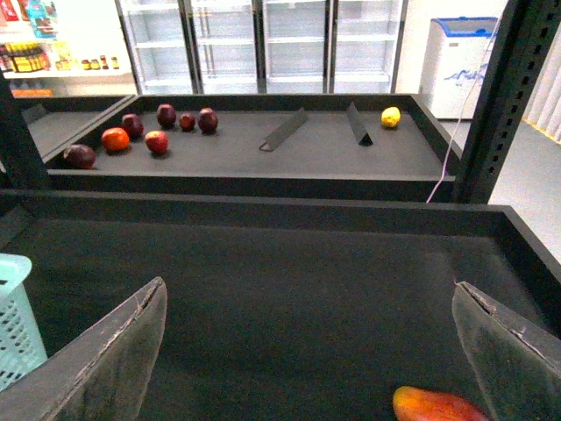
Along its own axes, the gripper should go toward the orange-red fruit seen at 438,406 by 18.8 cm to the right and 35.2 cm down.
Depth-wise, along the approach, the orange-red fruit seen at 438,406 lies in front of the fingers by 17.7 cm.
